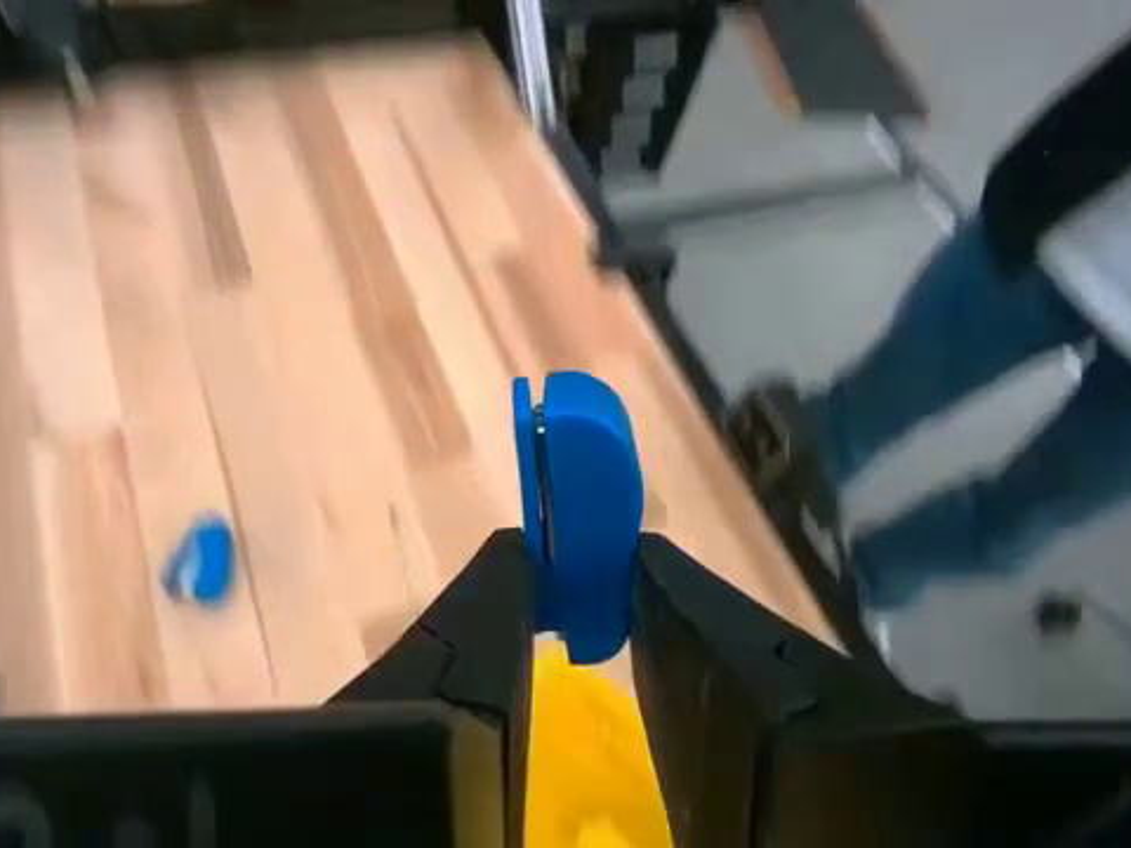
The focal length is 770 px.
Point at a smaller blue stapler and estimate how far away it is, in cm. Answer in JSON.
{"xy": [576, 446], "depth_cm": 9.5}
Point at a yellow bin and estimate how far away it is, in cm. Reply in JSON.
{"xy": [592, 778], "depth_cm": 34.7}
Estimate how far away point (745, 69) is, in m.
2.160
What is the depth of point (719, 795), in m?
0.070
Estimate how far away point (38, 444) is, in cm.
39.3
